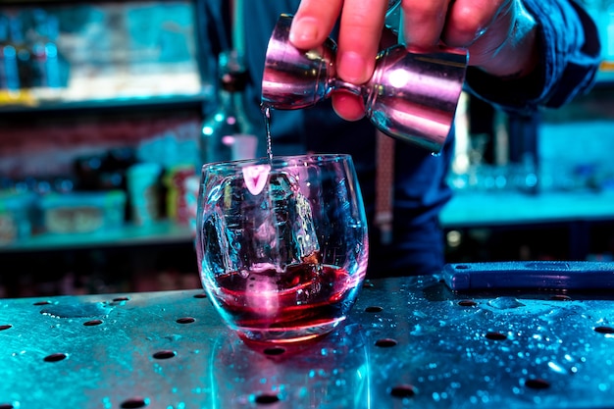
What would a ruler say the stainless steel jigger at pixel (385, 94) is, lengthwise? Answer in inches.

4.0 in.

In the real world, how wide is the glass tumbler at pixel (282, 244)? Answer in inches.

3.4 in.

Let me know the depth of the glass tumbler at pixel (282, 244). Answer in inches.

17.8 in.

